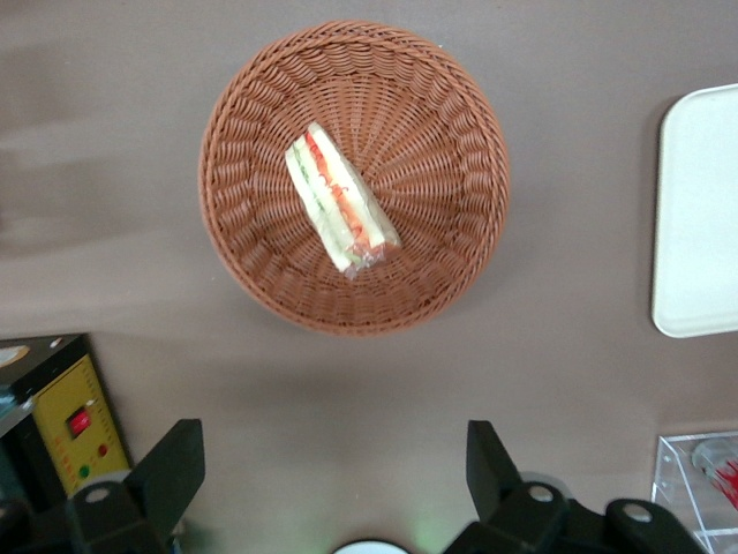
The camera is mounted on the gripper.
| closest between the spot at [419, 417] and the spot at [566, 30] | The spot at [566, 30] |
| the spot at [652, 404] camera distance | 555 mm |
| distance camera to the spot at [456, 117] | 421 mm |
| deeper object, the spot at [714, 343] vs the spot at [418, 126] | The spot at [714, 343] |
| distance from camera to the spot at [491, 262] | 498 mm |
